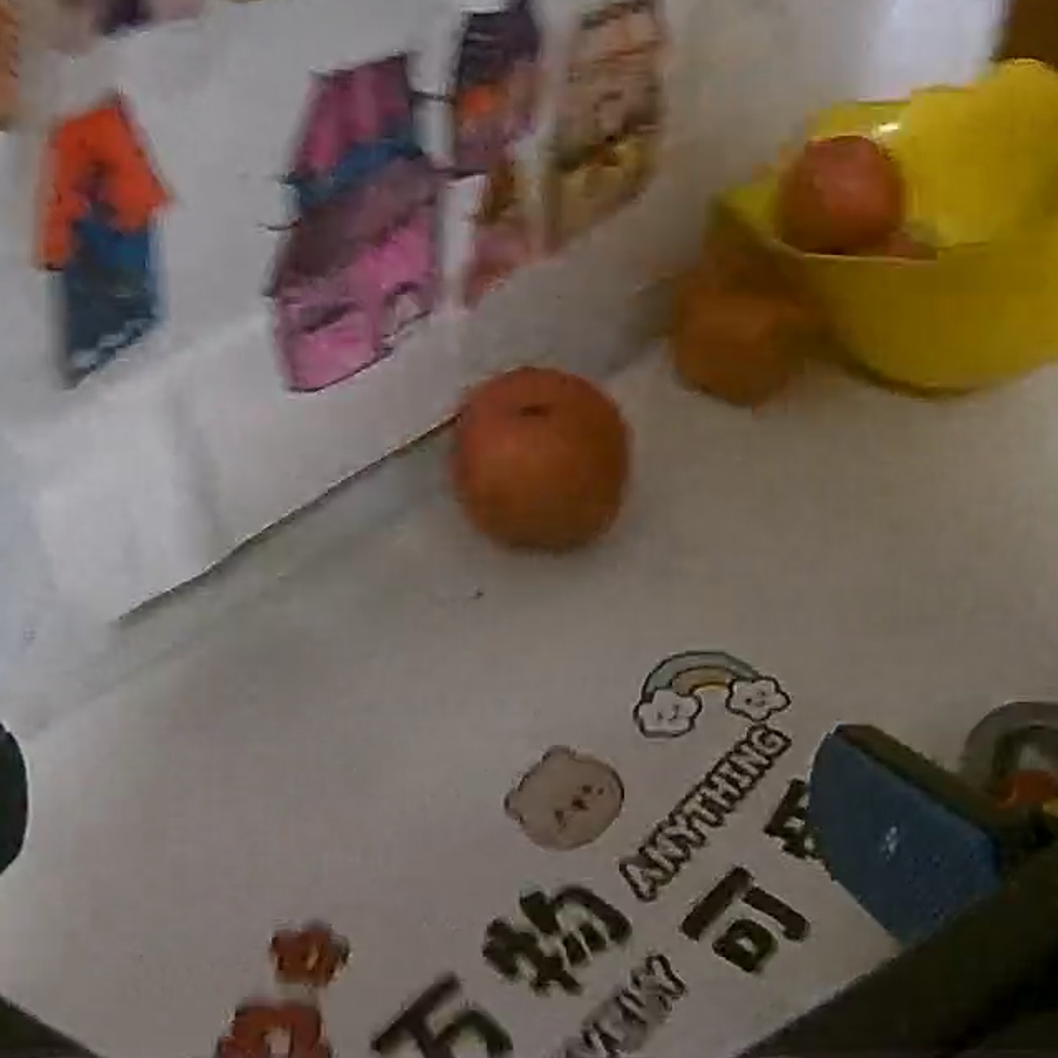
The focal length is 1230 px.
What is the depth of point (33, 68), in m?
0.28
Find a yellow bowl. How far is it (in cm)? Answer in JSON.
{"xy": [1029, 166], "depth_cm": 58.8}
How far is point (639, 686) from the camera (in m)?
0.42
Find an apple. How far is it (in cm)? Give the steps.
Location: (540, 442)
Endpoints: (529, 548), (551, 369)
Size in pixels = sqrt((551 - 529)**2 + (548 - 369)**2) = 180 px
True size ~ 6.8 cm
Distance = focal length * true size / size in pixels = 1230 * 6.8 / 180 = 46.5 cm
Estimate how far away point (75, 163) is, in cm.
30.0
